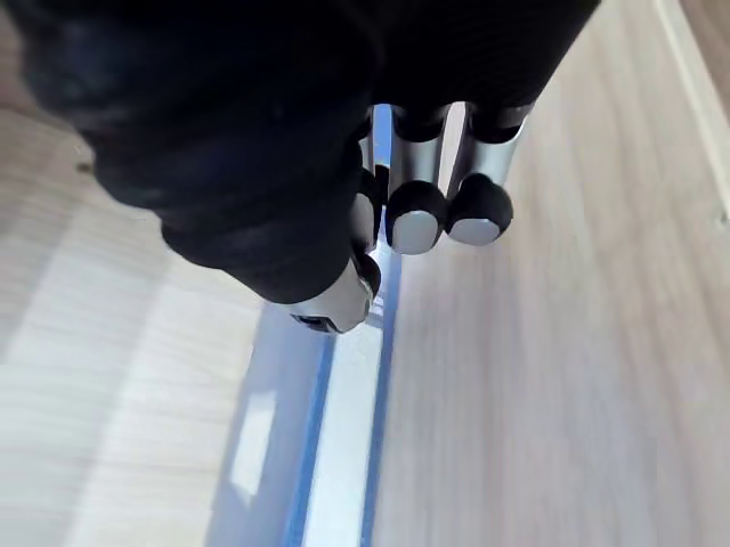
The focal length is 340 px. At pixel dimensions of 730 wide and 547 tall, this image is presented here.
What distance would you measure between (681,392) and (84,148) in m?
0.50

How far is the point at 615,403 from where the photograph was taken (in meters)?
0.12

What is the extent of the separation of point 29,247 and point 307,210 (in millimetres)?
370

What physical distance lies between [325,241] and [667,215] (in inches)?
4.20

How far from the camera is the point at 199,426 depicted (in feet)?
1.06

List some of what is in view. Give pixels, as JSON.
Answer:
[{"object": "folder", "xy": [342, 457]}]

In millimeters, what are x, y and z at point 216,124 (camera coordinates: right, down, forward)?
(-20, -24, 49)

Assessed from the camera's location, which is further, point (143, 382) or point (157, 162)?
point (143, 382)

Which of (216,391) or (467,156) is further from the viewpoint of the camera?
(216,391)

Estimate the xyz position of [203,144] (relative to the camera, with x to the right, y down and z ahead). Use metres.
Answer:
(-0.023, -0.022, 0.051)

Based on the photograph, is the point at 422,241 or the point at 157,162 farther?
the point at 422,241

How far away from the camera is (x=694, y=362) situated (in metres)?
0.11

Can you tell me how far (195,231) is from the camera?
0.07 metres

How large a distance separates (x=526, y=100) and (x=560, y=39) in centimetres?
1.6

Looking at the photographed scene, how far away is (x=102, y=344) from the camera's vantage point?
30.9 centimetres

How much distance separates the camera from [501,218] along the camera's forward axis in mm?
108

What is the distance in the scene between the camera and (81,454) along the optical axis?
27.7 centimetres

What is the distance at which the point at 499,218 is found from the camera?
0.11 m
